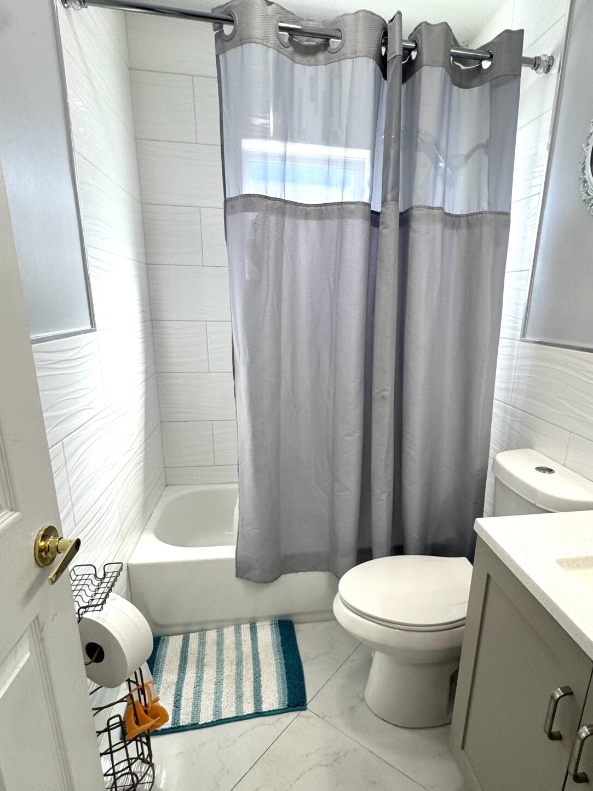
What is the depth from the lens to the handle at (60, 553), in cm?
71.1
